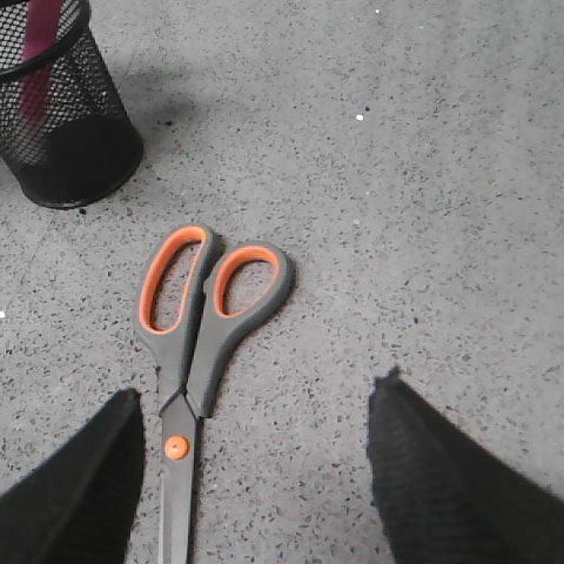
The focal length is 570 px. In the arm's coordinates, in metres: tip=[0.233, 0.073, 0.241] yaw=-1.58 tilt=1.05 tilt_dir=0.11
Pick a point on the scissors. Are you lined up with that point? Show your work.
Scissors: pixel (193, 349)
Going straight down, the gripper lands at: (339, 562)
Gap right in the image ≈ -0.057 m
Gap up in the image ≈ 0.092 m
Image right, in the arm's axes = (cos(yaw), sin(yaw)) = (cos(-1.58), sin(-1.58)) = (-0.009, -1.000)
Image up, in the arm's axes = (-sin(yaw), cos(yaw)) = (1.000, -0.009)
Move = gap right × image right + gap up × image up = -0.057 × (-0.009, -1.000) + 0.092 × (1.000, -0.009) = (0.093, 0.056) m
Target = tip + move = (0.233, 0.073) + (0.093, 0.056) = (0.326, 0.129) m
Distance to move = √(0.093² + 0.056²) = 0.109 m
Lined up (within 0.02 m)? 0.109 ≥ 0.02, so no
